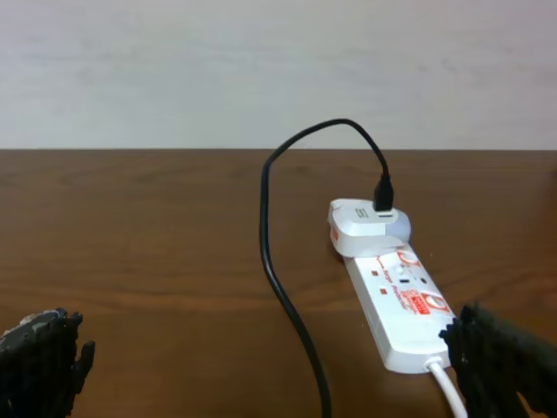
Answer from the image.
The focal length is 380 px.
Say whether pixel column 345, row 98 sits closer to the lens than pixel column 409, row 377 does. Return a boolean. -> False
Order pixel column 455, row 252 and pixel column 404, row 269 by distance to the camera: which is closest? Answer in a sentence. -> Pixel column 404, row 269 is closer to the camera.
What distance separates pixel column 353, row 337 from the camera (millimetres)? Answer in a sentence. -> It's about 306 millimeters away.
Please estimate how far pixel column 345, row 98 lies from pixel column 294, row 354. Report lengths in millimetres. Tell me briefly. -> About 442 millimeters.
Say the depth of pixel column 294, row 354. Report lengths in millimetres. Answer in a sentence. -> I'd estimate 289 millimeters.
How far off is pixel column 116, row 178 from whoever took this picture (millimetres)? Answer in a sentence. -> It's about 524 millimeters away.
